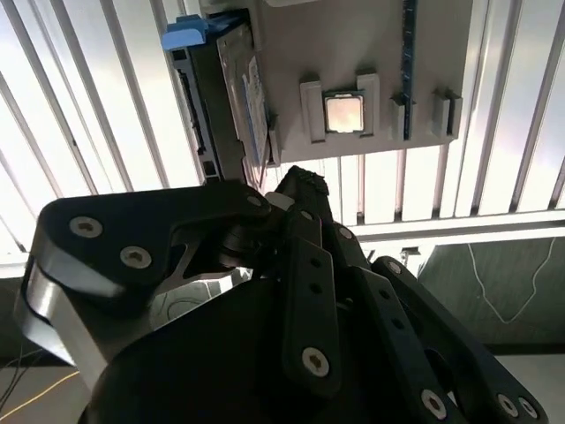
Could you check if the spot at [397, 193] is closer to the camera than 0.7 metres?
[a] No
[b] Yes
b

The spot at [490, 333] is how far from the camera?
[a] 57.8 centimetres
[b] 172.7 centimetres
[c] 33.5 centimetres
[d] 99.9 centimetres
b

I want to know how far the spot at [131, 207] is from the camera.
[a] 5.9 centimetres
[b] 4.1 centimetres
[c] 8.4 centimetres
c

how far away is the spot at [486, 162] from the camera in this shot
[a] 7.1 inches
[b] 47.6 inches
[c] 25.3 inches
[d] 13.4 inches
d

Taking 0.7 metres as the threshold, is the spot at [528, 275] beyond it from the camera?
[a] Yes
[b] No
a

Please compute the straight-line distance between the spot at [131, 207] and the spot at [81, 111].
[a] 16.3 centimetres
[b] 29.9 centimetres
b

